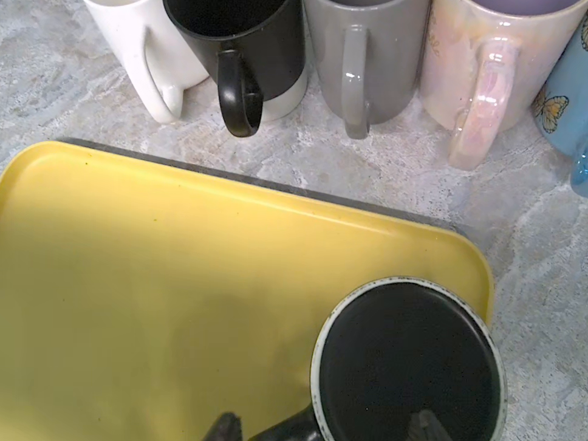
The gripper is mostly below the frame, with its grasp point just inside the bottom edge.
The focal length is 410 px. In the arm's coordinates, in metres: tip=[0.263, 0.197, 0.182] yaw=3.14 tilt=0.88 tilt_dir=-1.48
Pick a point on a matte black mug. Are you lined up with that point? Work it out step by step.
Matte black mug: pixel (407, 384)
Where the gripper would land if lowered straight down: (340, 414)
Gap right in the picture ≈ 0.027 m
Gap up in the picture ≈ 0.011 m
Picture right, in the arm's axes = (cos(yaw), sin(yaw)) = (cos(3.14), sin(3.14)) = (-1.000, 0.002)
Picture up, in the arm's axes = (-sin(yaw), cos(yaw)) = (-0.002, -1.000)
Move = gap right · picture right + gap up · picture up = 0.027 · (-1.000, 0.002) + 0.011 · (-0.002, -1.000) = (-0.027, -0.011) m
Target = tip + move = (0.263, 0.197) + (-0.027, -0.011) = (0.236, 0.186) m
Distance to move = √((-0.027)² + (-0.011)²) = 0.029 m
Lined up (within 0.02 m)? 0.029 ≥ 0.02, so no
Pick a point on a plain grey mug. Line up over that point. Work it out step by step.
Plain grey mug: pixel (367, 13)
Where the gripper would land if lowered straight down: (340, 414)
Gap right in the picture ≈ 0.020 m
Gap up in the picture ≈ 0.184 m
Picture right, in the arm's axes = (cos(yaw), sin(yaw)) = (cos(3.14), sin(3.14)) = (-1.000, 0.002)
Picture up, in the arm's axes = (-sin(yaw), cos(yaw)) = (-0.002, -1.000)
Move = gap right · picture right + gap up · picture up = 0.020 · (-1.000, 0.002) + 0.184 · (-0.002, -1.000) = (-0.020, -0.184) m
Target = tip + move = (0.263, 0.197) + (-0.020, -0.184) = (0.243, 0.013) m
Distance to move = √((-0.020)² + (-0.184)²) = 0.185 m
Lined up to begin with (within 0.02 m)? 0.185 ≥ 0.02, so no
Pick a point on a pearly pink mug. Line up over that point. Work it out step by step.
Pearly pink mug: pixel (480, 50)
Where the gripper would land if lowered straight down: (340, 414)
Gap right in the picture ≈ 0.080 m
Gap up in the picture ≈ 0.166 m
Picture right, in the arm's axes = (cos(yaw), sin(yaw)) = (cos(3.14), sin(3.14)) = (-1.000, 0.002)
Picture up, in the arm's axes = (-sin(yaw), cos(yaw)) = (-0.002, -1.000)
Move = gap right · picture right + gap up · picture up = 0.080 · (-1.000, 0.002) + 0.166 · (-0.002, -1.000) = (-0.080, -0.166) m
Target = tip + move = (0.263, 0.197) + (-0.080, -0.166) = (0.183, 0.031) m
Distance to move = √((-0.080)² + (-0.166)²) = 0.184 m
Lined up to begin with (within 0.02 m)? 0.184 ≥ 0.02, so no
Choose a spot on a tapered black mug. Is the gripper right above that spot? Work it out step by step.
Tapered black mug: pixel (235, 6)
Where the gripper would land if lowered straight down: (340, 414)
Gap right in the picture ≈ -0.075 m
Gap up in the picture ≈ 0.259 m
Picture right, in the arm's axes = (cos(yaw), sin(yaw)) = (cos(3.14), sin(3.14)) = (-1.000, 0.002)
Picture up, in the arm's axes = (-sin(yaw), cos(yaw)) = (-0.002, -1.000)
Move = gap right · picture right + gap up · picture up = -0.075 · (-1.000, 0.002) + 0.259 · (-0.002, -1.000) = (0.074, -0.259) m
Target = tip + move = (0.263, 0.197) + (0.074, -0.259) = (0.337, -0.062) m
Distance to move = √(0.074² + (-0.259)²) = 0.269 m
Lined up (within 0.02 m)? 0.269 ≥ 0.02, so no
